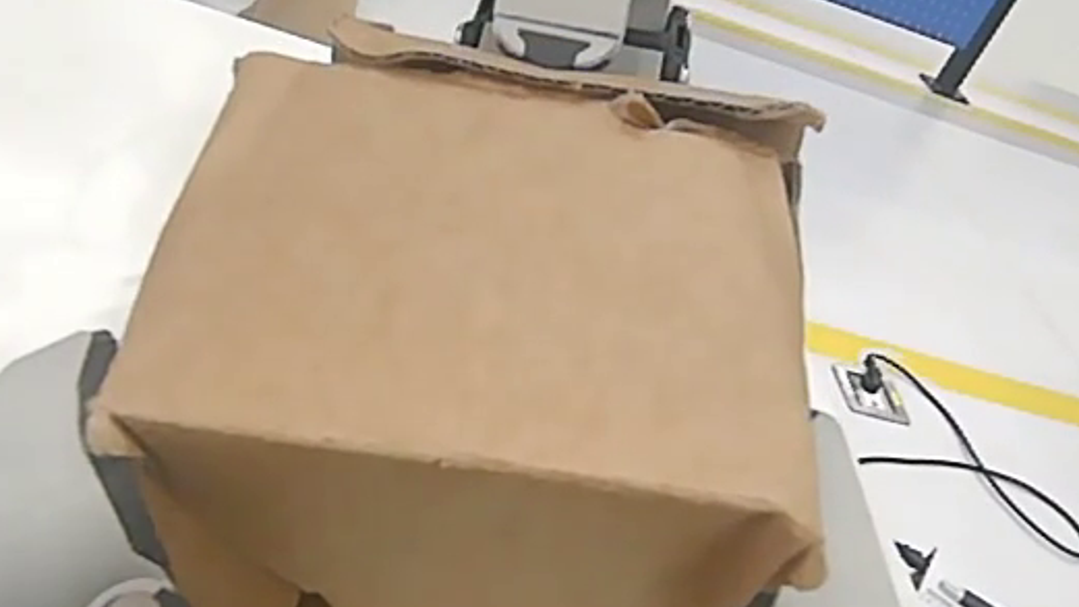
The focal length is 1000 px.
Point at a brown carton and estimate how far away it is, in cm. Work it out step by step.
Location: (462, 380)
Edge pixels: (106, 385), (820, 513)
Size in the image = sqrt((820 - 106)^2 + (513 - 385)^2) = 725 px
Physical size ≈ 7.5 cm
Distance = focal length * physical size / size in the image = 1000 * 7.5 / 725 = 10.3 cm
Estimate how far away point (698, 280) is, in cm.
11.6
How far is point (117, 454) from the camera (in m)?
0.103
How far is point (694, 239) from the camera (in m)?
0.120
